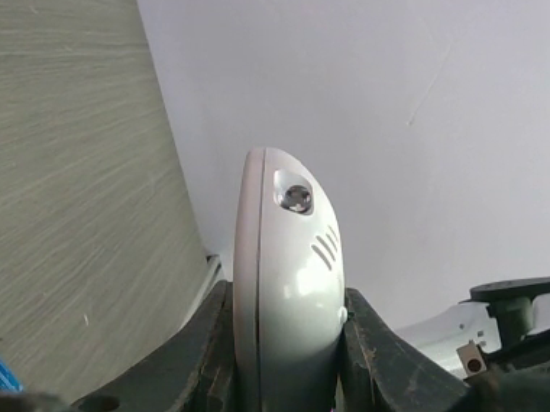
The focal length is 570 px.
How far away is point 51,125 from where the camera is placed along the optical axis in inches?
16.72

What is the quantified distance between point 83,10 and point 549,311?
0.51m

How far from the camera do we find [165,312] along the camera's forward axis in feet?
1.89

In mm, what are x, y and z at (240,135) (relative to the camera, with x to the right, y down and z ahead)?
(-45, -94, 765)

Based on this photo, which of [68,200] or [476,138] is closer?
[68,200]

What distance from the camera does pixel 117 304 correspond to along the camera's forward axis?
0.47m

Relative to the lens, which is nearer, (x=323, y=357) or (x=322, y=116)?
(x=323, y=357)

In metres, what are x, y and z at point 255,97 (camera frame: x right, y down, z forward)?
(-0.025, -0.141, 0.751)

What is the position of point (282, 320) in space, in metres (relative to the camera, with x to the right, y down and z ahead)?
(0.001, 0.019, 0.093)

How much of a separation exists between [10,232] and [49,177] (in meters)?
0.07

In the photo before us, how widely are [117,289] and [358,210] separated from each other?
15.84 inches

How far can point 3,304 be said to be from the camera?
32.4 centimetres

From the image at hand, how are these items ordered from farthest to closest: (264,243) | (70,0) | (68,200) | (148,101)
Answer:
(148,101) → (70,0) → (68,200) → (264,243)

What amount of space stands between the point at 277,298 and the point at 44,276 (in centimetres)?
31.9

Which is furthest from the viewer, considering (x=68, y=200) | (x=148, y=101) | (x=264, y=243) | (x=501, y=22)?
(x=501, y=22)

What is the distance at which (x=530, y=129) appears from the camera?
0.75 meters

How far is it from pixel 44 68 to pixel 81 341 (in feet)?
0.66

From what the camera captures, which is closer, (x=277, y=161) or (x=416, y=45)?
(x=277, y=161)

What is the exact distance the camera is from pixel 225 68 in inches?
29.28

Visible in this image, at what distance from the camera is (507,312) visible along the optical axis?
1.776 ft

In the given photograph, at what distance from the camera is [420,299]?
2.697ft

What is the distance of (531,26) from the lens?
2.337ft

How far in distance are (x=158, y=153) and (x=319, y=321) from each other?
59.2 centimetres
